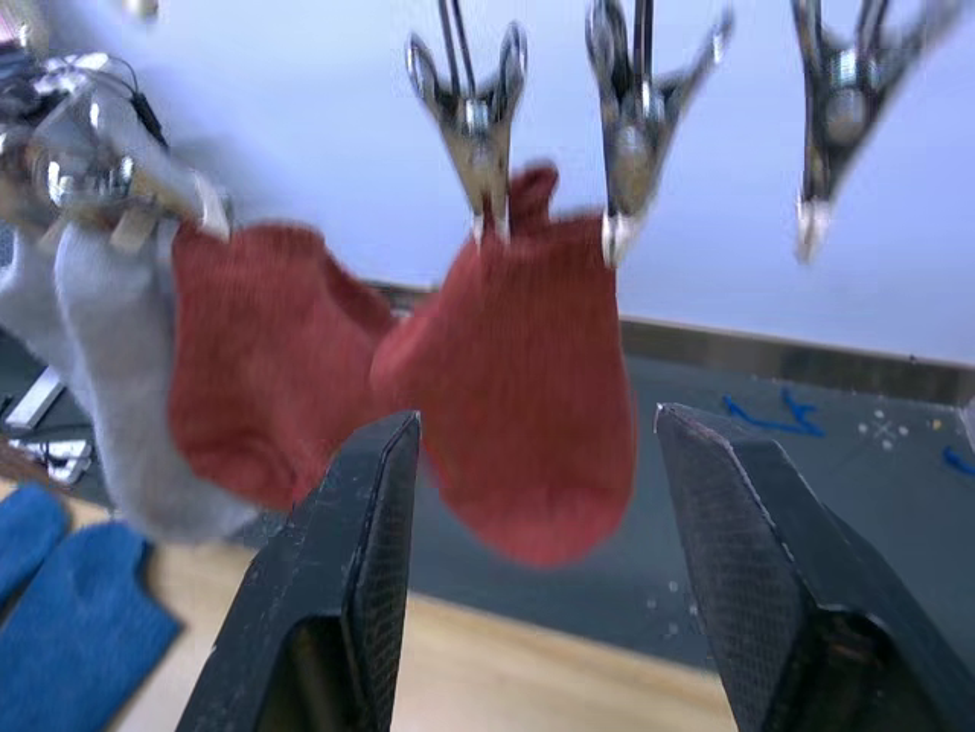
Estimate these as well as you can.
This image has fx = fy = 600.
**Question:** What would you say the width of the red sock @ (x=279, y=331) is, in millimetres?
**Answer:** Around 77 mm, I'd say.

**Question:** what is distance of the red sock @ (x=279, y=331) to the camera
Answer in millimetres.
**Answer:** I'd estimate 235 mm.

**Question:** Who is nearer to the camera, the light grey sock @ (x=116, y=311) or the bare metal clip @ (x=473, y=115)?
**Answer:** It looks like the bare metal clip is nearer.

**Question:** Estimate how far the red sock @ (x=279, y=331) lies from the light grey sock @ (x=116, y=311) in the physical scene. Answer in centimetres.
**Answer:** approx 5.9 cm

